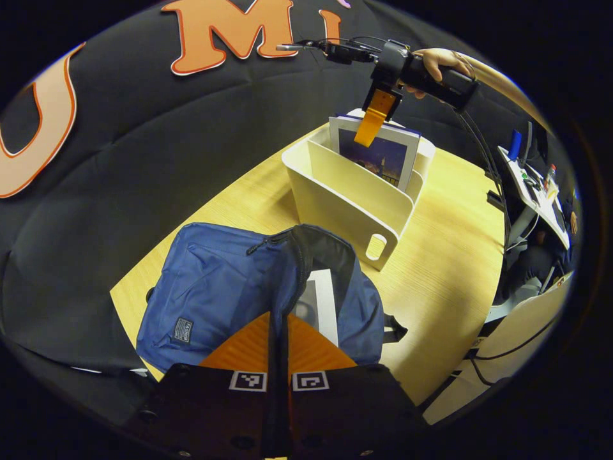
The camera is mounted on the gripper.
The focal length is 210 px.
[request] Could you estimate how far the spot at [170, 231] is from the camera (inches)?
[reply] 18.5 in
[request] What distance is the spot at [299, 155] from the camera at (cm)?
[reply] 36.8 cm
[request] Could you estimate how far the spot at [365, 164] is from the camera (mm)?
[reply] 369 mm
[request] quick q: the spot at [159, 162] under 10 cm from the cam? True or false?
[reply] False
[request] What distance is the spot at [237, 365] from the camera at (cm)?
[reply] 7.1 cm
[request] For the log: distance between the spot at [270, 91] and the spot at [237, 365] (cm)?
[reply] 59.3 cm
